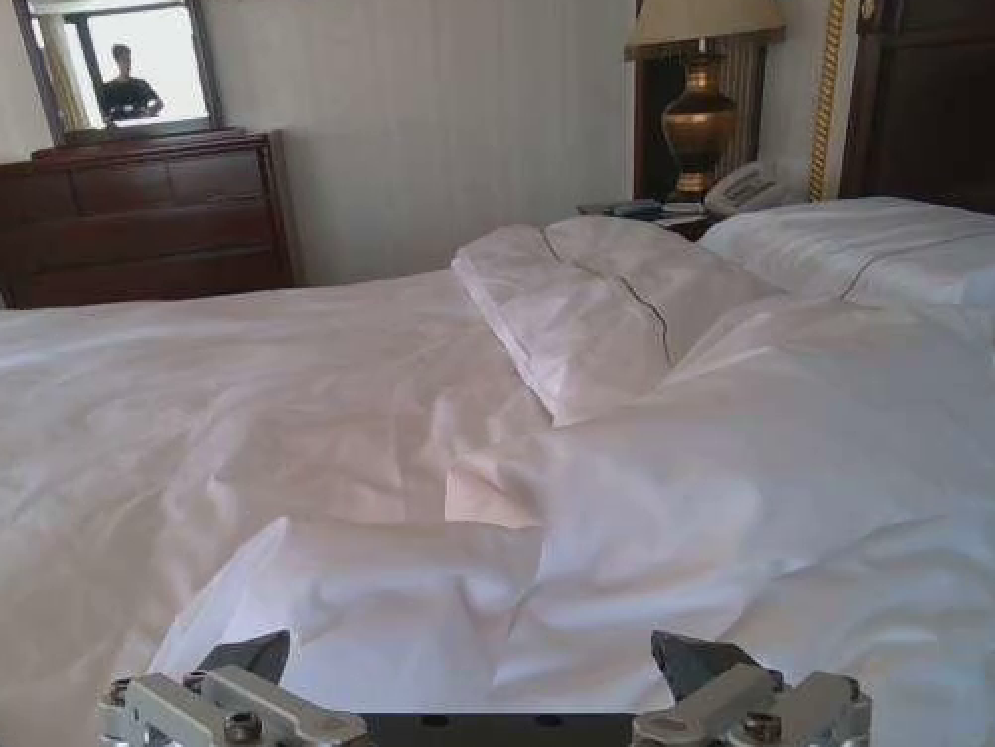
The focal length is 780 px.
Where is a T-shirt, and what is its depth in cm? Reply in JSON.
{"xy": [124, 96], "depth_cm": 318.9}
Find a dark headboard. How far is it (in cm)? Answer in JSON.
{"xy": [968, 70], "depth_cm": 146.7}
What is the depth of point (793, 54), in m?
2.113
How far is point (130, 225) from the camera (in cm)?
298.2
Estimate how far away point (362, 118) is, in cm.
333.9
